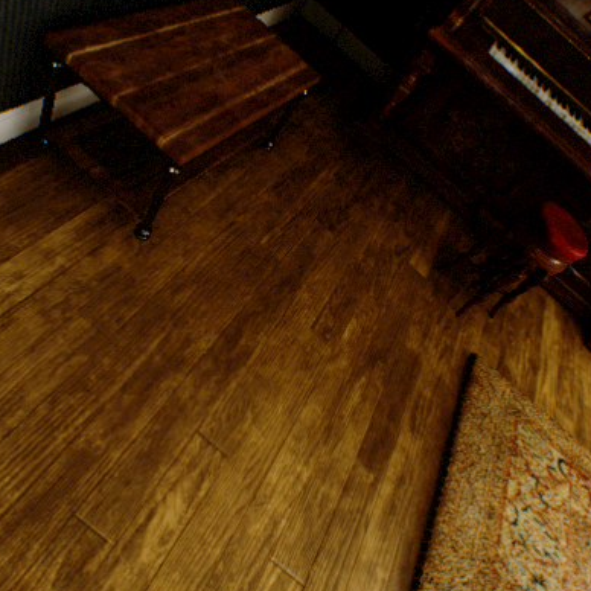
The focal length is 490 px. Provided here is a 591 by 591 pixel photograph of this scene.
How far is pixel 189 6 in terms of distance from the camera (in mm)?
2195

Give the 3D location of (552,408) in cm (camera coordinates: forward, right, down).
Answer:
(301, 156, 68)

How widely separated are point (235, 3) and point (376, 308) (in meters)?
1.76

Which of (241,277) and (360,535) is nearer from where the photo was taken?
(360,535)

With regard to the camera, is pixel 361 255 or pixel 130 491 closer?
pixel 130 491

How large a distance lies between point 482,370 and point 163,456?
6.08 ft

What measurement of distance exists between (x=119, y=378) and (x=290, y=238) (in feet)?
3.88

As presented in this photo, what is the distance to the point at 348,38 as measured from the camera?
13.1 feet

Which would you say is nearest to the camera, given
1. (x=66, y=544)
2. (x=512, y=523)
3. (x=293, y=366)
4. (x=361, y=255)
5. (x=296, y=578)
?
(x=66, y=544)

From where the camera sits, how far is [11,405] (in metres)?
1.56

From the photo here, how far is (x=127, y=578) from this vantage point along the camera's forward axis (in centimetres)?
150

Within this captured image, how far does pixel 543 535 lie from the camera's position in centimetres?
240

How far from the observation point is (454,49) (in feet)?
8.81

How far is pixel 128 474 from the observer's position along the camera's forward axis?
5.36ft

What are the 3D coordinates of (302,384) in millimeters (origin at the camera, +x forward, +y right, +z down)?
(2164, 29, 385)

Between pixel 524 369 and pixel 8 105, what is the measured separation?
10.1ft

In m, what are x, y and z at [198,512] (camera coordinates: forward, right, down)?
(1.69, -0.33, 0.73)

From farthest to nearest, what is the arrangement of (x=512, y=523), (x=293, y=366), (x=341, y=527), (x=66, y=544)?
(x=512, y=523) > (x=293, y=366) > (x=341, y=527) > (x=66, y=544)

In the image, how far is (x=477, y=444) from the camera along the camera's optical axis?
249cm

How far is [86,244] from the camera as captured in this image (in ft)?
6.43

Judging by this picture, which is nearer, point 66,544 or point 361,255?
point 66,544

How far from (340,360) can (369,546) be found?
0.78m

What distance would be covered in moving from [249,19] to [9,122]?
126 centimetres
